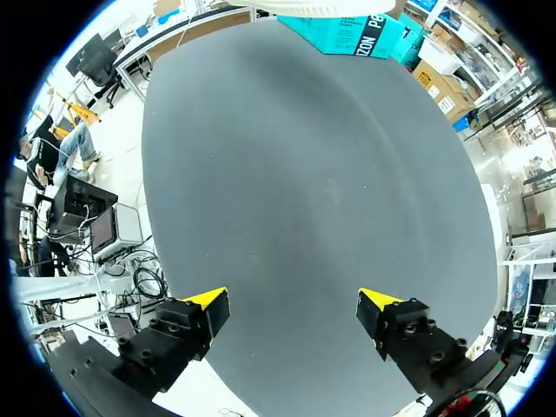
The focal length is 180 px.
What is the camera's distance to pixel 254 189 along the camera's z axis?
0.231m

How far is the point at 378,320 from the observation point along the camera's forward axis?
70 millimetres

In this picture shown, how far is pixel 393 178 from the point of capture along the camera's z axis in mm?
249

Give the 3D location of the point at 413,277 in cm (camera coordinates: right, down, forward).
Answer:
(19.0, 8.7, 22.8)

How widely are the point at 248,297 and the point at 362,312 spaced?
160 millimetres

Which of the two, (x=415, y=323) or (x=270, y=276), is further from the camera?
(x=270, y=276)

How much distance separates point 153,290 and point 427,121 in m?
1.371

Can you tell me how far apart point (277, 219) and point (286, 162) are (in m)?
0.080

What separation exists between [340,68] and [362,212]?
0.330 meters

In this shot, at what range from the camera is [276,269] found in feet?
0.716

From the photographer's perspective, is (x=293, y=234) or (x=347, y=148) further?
(x=347, y=148)

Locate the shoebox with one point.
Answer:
(347, 31)

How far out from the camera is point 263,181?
9.20 inches

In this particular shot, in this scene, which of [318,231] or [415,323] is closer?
[415,323]

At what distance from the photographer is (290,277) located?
0.218 meters

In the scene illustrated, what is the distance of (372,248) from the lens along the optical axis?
0.230 m

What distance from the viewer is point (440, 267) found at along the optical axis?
0.766 ft

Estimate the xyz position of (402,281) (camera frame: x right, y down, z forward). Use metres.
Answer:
(0.168, 0.089, 0.226)
